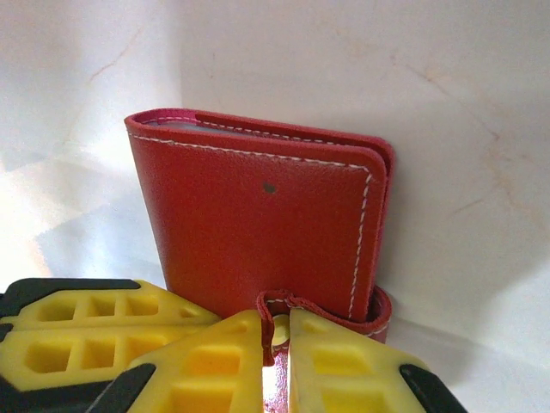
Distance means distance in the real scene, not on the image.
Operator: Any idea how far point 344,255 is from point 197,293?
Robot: about 5.7 centimetres
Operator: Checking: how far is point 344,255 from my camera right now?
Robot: about 7.7 centimetres
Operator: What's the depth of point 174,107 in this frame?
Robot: about 10.6 centimetres
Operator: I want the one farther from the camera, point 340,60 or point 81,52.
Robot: point 81,52
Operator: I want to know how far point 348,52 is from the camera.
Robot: about 7.2 centimetres
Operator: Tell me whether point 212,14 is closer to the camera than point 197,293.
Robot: yep
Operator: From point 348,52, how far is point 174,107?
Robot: about 5.8 centimetres
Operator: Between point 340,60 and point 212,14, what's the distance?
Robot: about 3.7 centimetres
